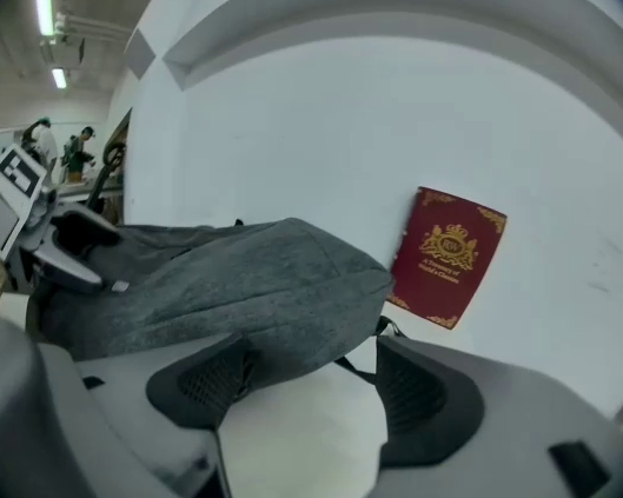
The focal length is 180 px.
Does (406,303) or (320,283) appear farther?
(406,303)

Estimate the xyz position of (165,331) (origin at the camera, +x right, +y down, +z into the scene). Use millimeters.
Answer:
(-113, 65, 107)

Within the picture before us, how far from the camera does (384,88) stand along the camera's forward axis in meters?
0.285

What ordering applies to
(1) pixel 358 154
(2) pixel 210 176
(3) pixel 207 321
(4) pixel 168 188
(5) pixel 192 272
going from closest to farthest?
(3) pixel 207 321 < (5) pixel 192 272 < (1) pixel 358 154 < (2) pixel 210 176 < (4) pixel 168 188

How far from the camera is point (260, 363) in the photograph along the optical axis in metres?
0.117

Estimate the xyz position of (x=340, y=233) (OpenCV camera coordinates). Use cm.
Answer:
(6.7, -3.5, 40.2)

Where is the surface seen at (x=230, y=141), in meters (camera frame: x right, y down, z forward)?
(-0.272, -0.362, 0.512)

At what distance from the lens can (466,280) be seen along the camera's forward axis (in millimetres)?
248

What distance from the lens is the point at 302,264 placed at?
0.667 ft

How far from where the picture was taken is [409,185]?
315 millimetres

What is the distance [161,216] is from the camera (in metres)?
0.819

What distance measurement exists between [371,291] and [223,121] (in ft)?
2.328

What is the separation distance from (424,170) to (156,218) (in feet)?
3.947

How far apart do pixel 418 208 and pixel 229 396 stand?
1.132ft

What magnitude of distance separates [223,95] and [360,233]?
0.698 meters

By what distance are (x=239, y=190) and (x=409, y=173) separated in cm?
47.4

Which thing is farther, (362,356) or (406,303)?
(406,303)

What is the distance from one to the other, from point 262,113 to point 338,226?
1.321 ft

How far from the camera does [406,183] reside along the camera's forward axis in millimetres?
316

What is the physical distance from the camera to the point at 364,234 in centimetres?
37.7

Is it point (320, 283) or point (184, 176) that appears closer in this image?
point (320, 283)

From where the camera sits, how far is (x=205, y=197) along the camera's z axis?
2.063ft

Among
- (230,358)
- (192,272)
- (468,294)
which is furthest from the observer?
(468,294)
